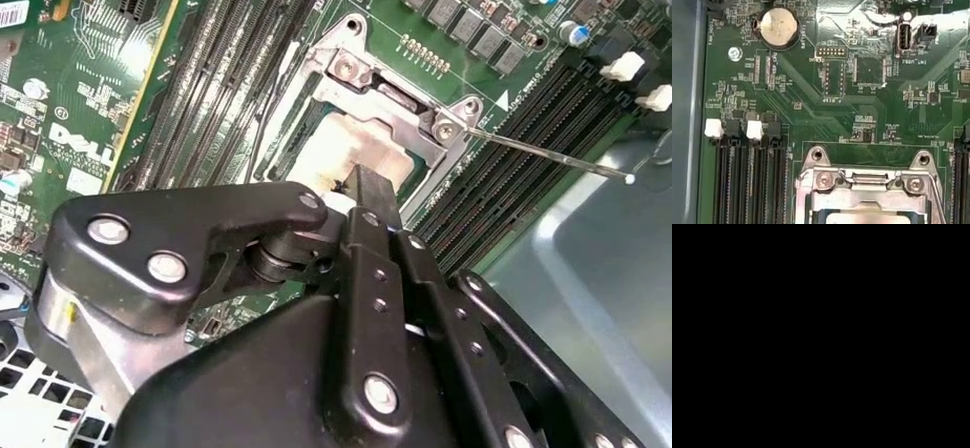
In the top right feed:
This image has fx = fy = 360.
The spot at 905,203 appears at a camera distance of 17 cm.
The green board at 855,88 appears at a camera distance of 19 cm.
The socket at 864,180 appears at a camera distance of 18 cm.
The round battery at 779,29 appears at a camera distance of 19 cm.
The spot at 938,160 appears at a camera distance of 18 cm.
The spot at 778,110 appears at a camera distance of 19 cm.
